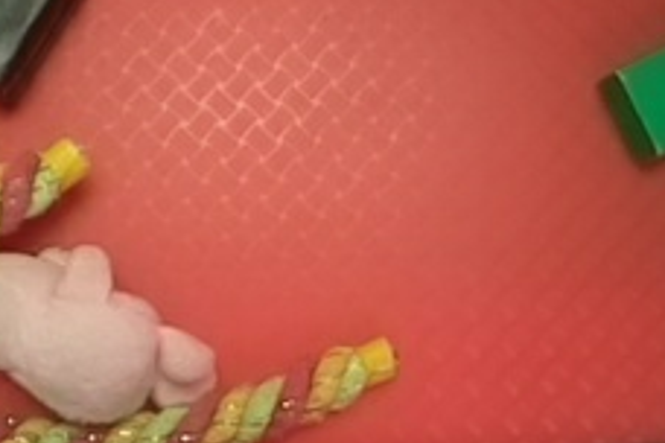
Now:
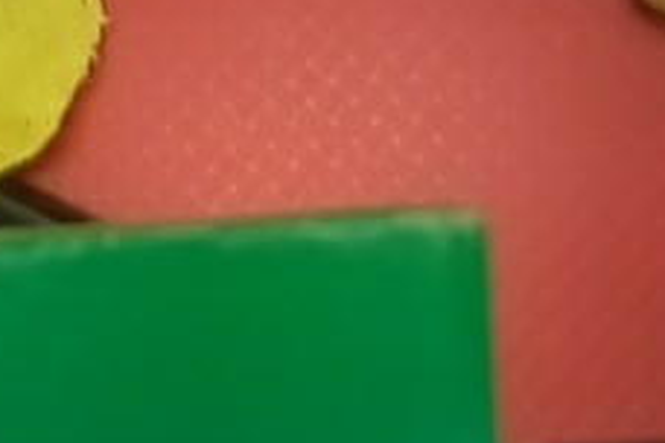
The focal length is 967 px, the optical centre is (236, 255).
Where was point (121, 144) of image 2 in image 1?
out of view
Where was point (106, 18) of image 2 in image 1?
out of view
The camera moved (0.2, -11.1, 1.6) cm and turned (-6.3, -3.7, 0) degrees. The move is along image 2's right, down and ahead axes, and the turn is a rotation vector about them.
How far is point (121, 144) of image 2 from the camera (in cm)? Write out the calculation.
Same point in image 1: out of view, so can't triangulate
Estimated depth ≈ 27.5 cm
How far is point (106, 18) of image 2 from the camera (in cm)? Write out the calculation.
Same point in image 1: out of view, so can't triangulate
Estimated depth ≈ 26.9 cm
